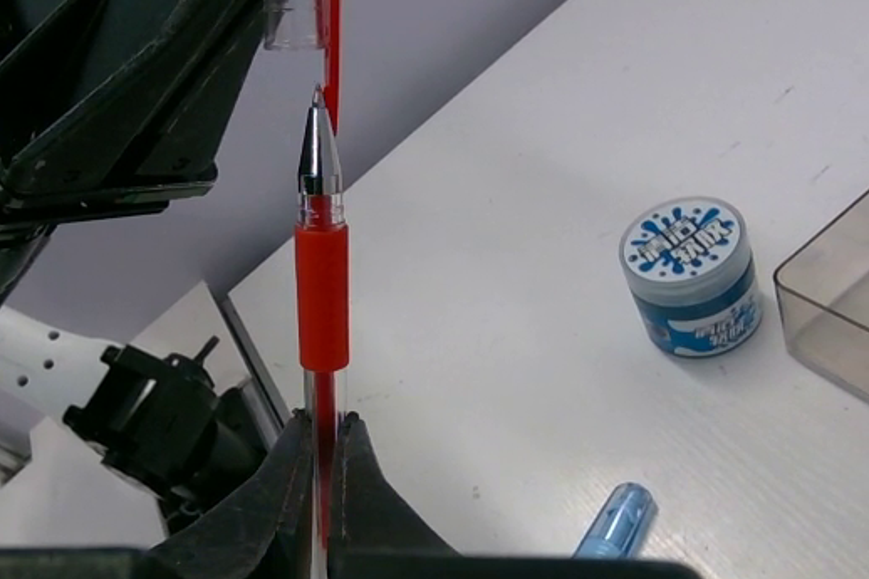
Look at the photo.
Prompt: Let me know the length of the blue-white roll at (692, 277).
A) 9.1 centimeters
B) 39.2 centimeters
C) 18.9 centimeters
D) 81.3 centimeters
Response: A) 9.1 centimeters

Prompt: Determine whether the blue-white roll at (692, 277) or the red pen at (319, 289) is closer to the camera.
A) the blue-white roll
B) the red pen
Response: B) the red pen

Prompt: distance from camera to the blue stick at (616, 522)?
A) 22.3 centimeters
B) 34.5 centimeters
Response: B) 34.5 centimeters

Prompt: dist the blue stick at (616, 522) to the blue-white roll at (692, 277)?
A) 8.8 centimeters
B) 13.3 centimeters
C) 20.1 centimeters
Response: B) 13.3 centimeters

